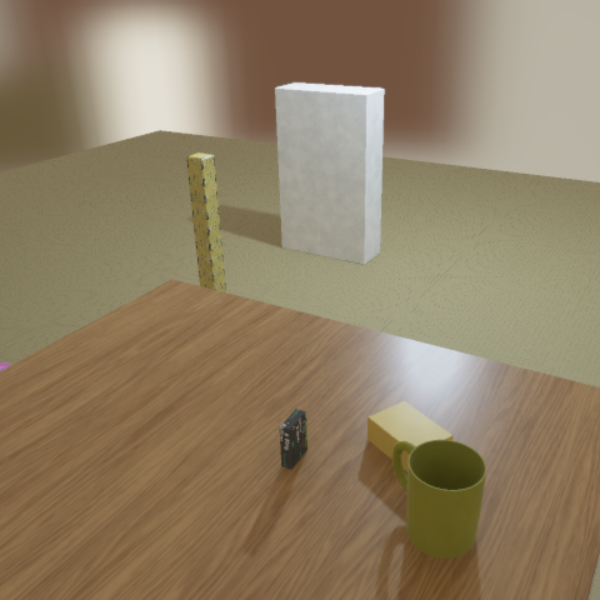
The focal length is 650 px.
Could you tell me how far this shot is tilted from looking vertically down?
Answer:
64°
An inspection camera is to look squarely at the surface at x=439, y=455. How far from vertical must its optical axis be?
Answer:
89°
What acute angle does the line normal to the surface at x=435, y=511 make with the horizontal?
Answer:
1°
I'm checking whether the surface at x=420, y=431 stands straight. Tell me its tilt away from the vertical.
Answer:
90°
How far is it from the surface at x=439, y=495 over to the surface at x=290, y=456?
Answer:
20.4 centimeters
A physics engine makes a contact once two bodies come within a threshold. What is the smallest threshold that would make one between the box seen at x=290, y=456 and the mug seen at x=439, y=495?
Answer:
11.4 centimeters
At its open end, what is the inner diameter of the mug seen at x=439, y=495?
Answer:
7.1 centimeters
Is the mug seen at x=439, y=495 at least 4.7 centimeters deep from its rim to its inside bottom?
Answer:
yes
